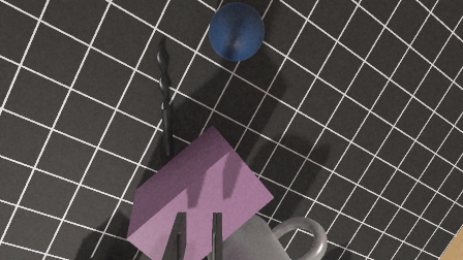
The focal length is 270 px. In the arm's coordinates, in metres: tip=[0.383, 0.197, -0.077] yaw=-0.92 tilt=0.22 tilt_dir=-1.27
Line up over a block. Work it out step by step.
Block: pixel (197, 194)
Going straight down, the gripper lands at: (196, 214)
Gap right in the image ≈ 0.002 m
Gap up in the image ≈ 0.014 m
Image right, in the arm's axes = (cos(yaw), sin(yaw)) = (cos(-0.92), sin(-0.92)) = (0.606, -0.796)
Image up, in the arm's axes = (-sin(yaw), cos(yaw)) = (0.796, 0.606)
Move = gap right · image right + gap up · image up = 0.002 · (0.606, -0.796) + 0.014 · (0.796, 0.606) = (0.012, 0.007) m
New position = tip + move = (0.383, 0.197) + (0.012, 0.007) = (0.395, 0.204) m
Distance to move = √(0.012² + 0.007²) = 0.014 m
Lined up before the move (within 0.02 m)? 0.014 < 0.02, so yes
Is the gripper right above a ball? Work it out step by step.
Ball: pixel (236, 31)
Going straight down, the gripper lands at: (196, 214)
Gap right in the image ≈ 0.030 m
Gap up in the image ≈ 0.114 m
Image right, in the arm's axes = (cos(yaw), sin(yaw)) = (cos(-0.92), sin(-0.92)) = (0.606, -0.796)
Image up, in the arm's axes = (-sin(yaw), cos(yaw)) = (0.796, 0.606)
Move = gap right · image right + gap up · image up = 0.030 · (0.606, -0.796) + 0.114 · (0.796, 0.606) = (0.109, 0.045) m
New position = tip + move = (0.383, 0.197) + (0.109, 0.045) = (0.492, 0.242) m
Distance to move = √(0.109² + 0.045²) = 0.118 m
Lined up (within 0.02 m)? 0.118 ≥ 0.02, so no
